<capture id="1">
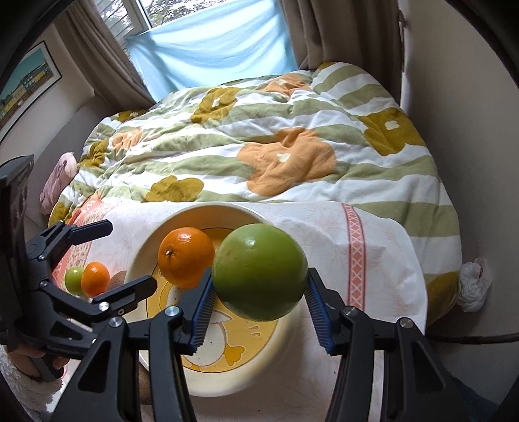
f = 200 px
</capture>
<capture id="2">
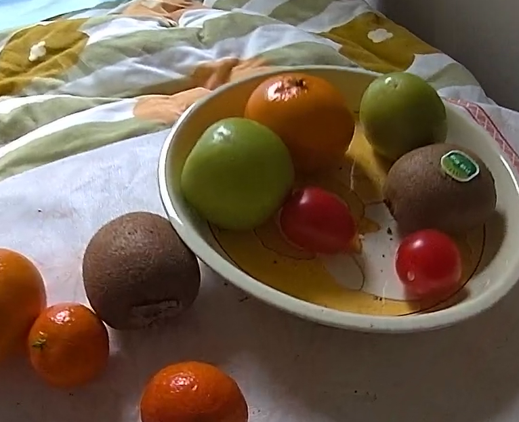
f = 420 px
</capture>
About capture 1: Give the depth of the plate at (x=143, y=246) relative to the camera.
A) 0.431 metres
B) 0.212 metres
B
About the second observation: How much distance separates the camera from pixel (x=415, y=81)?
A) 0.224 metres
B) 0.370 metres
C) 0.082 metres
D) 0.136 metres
A
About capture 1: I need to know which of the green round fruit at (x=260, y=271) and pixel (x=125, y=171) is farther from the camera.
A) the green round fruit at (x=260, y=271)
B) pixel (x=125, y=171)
B
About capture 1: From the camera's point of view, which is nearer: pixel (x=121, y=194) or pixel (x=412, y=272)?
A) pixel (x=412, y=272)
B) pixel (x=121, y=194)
A
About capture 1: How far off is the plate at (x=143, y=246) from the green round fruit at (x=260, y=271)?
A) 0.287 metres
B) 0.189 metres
B
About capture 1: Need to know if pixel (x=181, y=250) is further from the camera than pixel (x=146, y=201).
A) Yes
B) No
B
